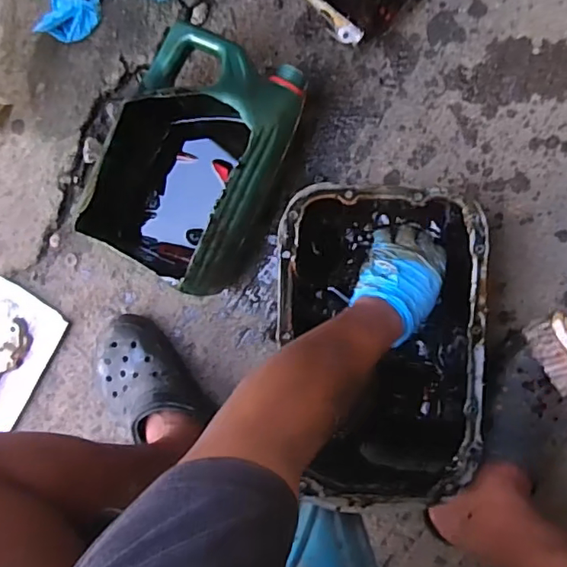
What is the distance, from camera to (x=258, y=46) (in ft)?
2.264

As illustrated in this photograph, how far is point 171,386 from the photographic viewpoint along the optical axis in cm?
65.8

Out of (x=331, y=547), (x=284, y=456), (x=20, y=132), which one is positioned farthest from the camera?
(x=20, y=132)

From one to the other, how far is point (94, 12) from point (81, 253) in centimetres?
31.0

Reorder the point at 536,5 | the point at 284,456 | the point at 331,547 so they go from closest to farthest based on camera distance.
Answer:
the point at 284,456 < the point at 331,547 < the point at 536,5

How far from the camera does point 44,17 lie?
693 mm

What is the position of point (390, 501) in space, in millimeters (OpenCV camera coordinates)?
(112, 228, 571)

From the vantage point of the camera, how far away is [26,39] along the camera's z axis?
71.8 cm

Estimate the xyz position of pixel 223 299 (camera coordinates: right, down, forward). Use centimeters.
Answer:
(-7.8, 2.1, 70.9)

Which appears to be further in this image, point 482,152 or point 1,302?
point 1,302

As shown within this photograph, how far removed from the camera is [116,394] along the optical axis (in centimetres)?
68.4

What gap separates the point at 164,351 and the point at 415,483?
13.30 inches

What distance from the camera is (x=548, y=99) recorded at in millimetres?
634

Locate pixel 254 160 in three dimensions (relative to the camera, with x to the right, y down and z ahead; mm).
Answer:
(-31, -130, 573)

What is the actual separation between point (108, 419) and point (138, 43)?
1.635ft

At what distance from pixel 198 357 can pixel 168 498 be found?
0.438 metres

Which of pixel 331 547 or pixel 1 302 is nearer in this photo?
pixel 331 547

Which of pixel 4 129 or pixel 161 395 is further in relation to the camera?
pixel 4 129

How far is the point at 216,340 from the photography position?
2.341 feet

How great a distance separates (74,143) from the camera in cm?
72.0

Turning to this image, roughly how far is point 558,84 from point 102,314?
63.3 cm

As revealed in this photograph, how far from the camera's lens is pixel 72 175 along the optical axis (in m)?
0.728

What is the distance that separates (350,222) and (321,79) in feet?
0.620
